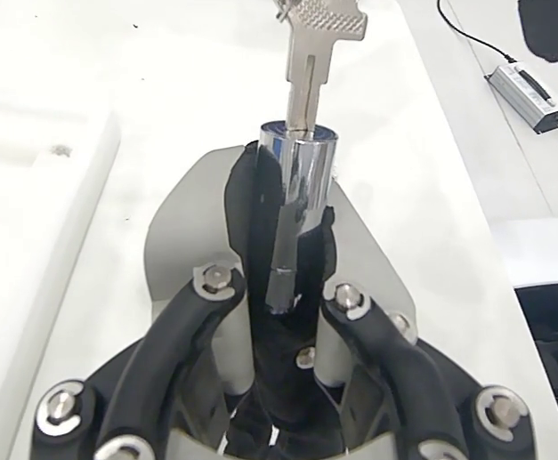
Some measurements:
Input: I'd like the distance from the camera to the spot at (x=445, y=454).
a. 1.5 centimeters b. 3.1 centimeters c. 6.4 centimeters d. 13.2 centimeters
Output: c. 6.4 centimeters
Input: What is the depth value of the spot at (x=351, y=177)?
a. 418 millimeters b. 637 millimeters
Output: a. 418 millimeters
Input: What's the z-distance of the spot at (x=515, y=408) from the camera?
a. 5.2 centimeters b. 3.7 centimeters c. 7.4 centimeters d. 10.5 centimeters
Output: c. 7.4 centimeters
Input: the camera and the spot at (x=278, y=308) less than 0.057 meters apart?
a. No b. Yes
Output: a. No
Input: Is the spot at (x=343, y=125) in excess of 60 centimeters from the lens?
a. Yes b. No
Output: b. No
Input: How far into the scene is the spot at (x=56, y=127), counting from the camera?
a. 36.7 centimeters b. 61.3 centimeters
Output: a. 36.7 centimeters
